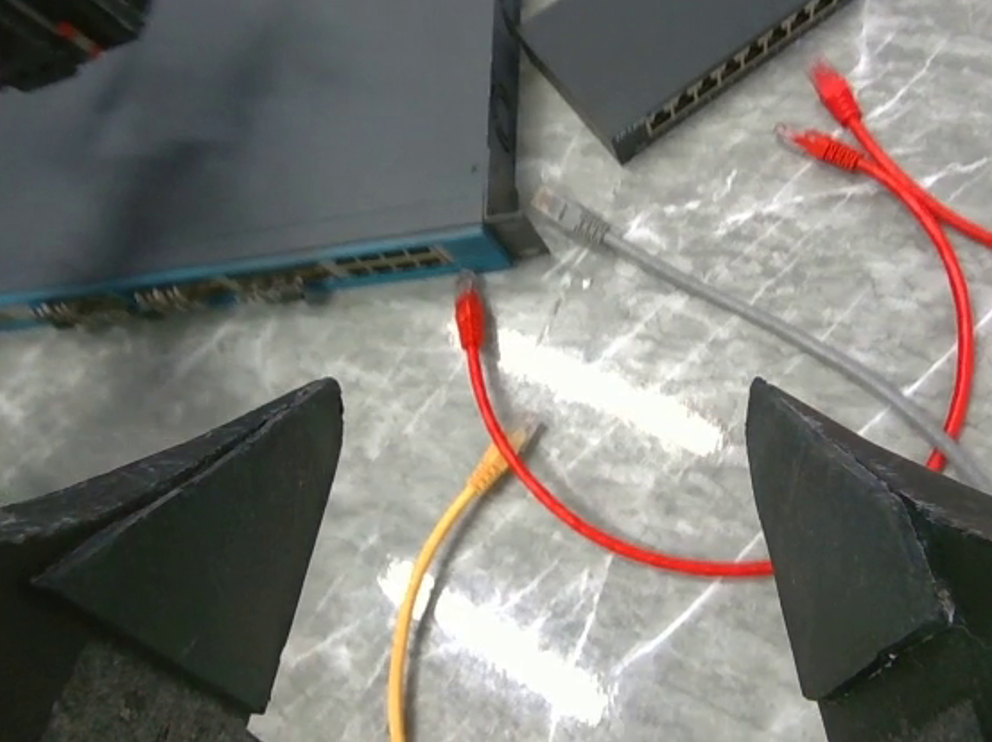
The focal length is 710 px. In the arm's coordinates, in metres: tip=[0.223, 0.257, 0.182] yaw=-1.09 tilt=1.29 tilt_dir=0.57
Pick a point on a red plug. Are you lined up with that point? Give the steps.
Red plug: at (831, 85)
Spot straight below the gripper: (678, 507)
Offset right in the picture: about 0.088 m
Offset up in the picture: about 0.195 m
Picture right, in the arm's axes = (cos(yaw), sin(yaw)) = (cos(-1.09), sin(-1.09)) = (0.462, -0.887)
Picture up, in the arm's axes = (-sin(yaw), cos(yaw)) = (0.887, 0.462)
Move = offset right * picture right + offset up * picture up = 0.088 * (0.462, -0.887) + 0.195 * (0.887, 0.462) = (0.214, 0.012) m
Target = tip + move = (0.223, 0.257) + (0.214, 0.012) = (0.437, 0.269) m
Distance to move = sqrt(0.214^2 + 0.012^2) = 0.214 m
Lined up (within 0.02 m)? 0.214 >= 0.02, so no
